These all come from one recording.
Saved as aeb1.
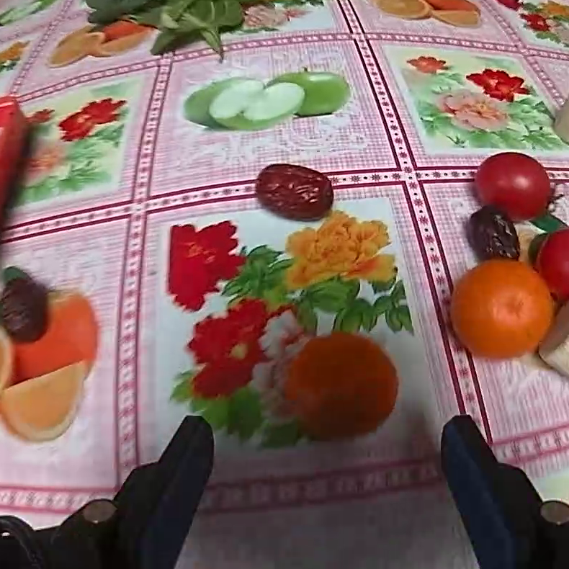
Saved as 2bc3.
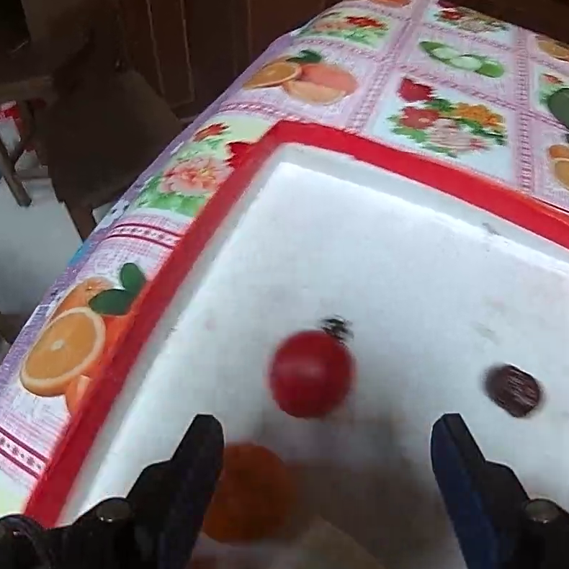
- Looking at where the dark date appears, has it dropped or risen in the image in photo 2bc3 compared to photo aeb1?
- dropped
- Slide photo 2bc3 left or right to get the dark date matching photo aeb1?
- left
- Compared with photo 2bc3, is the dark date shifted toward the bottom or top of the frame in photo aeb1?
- top
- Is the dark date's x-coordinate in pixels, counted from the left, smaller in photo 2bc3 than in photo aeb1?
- no
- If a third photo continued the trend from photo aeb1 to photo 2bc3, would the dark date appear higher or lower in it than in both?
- lower
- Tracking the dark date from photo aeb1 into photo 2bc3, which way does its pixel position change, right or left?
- right
